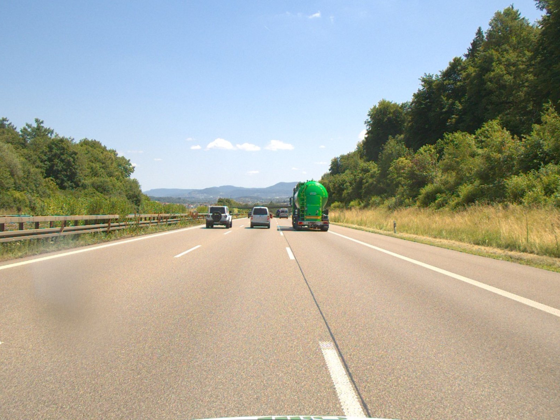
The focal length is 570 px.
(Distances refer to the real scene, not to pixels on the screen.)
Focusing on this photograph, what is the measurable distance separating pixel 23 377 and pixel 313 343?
3054 mm

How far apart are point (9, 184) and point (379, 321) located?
81510 mm

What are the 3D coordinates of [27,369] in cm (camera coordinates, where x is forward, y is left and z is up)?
(518, 232, -140)

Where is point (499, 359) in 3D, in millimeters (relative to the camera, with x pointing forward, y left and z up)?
(6029, -2324, -1512)

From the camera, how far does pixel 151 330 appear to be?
22.7 feet

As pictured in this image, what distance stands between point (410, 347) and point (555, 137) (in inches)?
1221

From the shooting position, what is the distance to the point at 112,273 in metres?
12.8

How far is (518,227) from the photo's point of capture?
24.4 m

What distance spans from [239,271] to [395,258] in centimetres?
642

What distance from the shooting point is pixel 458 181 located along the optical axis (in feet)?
163

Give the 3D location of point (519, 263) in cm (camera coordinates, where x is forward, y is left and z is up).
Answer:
(1662, -699, -150)

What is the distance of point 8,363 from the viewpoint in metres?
5.40

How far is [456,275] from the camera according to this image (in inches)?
526

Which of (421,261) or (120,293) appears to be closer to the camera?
(120,293)

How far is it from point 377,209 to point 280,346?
61005 mm

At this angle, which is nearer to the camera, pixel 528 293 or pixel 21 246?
pixel 528 293

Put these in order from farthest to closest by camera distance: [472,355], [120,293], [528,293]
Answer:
[528,293]
[120,293]
[472,355]

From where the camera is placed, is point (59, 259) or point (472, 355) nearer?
point (472, 355)

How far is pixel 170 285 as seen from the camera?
10.9 m

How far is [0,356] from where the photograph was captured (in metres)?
5.64

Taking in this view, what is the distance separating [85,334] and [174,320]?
1300 mm

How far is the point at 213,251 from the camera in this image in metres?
19.7

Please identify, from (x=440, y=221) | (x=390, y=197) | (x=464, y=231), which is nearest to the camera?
(x=464, y=231)
